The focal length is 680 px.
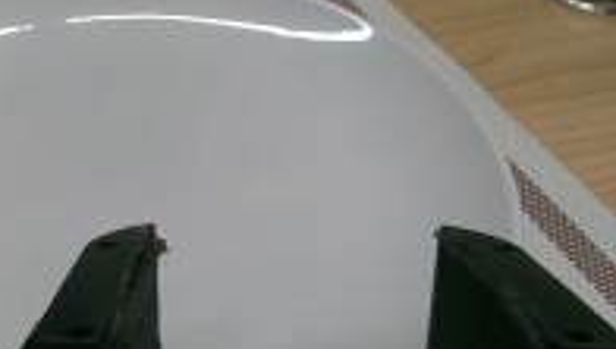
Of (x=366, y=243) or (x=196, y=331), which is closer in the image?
(x=196, y=331)

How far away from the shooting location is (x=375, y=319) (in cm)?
16.0

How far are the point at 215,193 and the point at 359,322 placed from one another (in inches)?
2.16

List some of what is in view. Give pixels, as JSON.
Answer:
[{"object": "round white plate", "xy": [83, 227]}]

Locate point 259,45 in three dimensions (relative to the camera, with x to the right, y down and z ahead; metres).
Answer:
(-0.017, -0.043, 0.236)

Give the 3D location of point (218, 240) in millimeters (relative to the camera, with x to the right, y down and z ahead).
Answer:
(-23, 17, 174)

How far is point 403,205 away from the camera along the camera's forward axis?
190 mm

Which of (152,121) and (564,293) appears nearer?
(564,293)

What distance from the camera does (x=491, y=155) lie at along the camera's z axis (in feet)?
0.64

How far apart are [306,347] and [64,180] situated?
0.267 ft

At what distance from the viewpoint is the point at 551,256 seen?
194mm

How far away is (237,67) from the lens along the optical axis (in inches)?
9.03

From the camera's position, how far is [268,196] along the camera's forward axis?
0.620 ft

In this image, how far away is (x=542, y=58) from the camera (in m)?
0.27

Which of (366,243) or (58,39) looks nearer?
(366,243)

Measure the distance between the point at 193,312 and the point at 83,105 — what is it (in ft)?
0.28

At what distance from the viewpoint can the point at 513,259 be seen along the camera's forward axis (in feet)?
0.31
